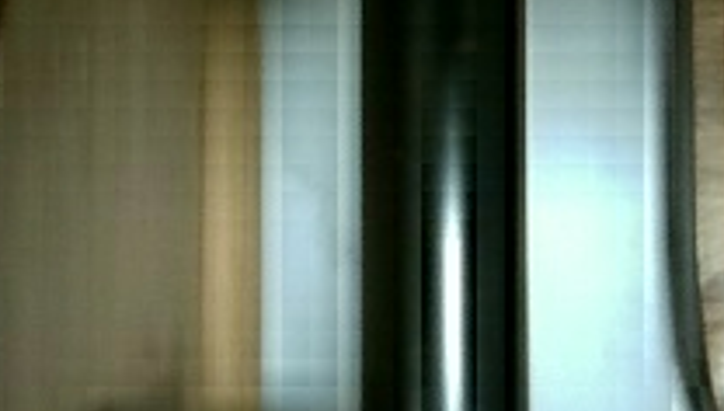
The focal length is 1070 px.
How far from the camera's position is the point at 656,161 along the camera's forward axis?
8.46 inches

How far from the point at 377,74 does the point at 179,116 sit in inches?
2.30

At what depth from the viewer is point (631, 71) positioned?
215mm

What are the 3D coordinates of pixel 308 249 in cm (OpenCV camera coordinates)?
(-1.1, 0.9, 22.3)

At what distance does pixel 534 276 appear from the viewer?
8.64 inches

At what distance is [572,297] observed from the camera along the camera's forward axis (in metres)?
0.219

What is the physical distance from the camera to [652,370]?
0.217 meters

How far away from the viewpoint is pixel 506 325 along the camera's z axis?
0.131 metres

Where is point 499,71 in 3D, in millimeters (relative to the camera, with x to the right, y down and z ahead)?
(17, -16, 130)

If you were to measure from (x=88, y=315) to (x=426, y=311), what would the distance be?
0.145 feet

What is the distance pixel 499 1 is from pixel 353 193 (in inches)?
3.82

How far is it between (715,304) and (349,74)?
86 millimetres

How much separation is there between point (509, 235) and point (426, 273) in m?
0.011

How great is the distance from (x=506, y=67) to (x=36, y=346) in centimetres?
6.4

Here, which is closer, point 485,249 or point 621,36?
point 485,249

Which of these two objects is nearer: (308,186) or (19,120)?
(19,120)

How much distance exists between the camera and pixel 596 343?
0.218 metres

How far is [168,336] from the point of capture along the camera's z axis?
17.8 centimetres

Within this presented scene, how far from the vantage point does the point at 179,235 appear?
18.4 cm

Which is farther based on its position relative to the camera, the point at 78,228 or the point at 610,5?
the point at 610,5

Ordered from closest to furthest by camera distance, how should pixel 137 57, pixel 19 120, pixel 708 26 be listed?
pixel 19 120 → pixel 137 57 → pixel 708 26

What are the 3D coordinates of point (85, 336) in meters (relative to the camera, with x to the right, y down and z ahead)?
(-0.035, 0.016, 0.141)

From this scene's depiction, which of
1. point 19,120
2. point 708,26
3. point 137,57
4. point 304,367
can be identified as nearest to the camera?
point 19,120
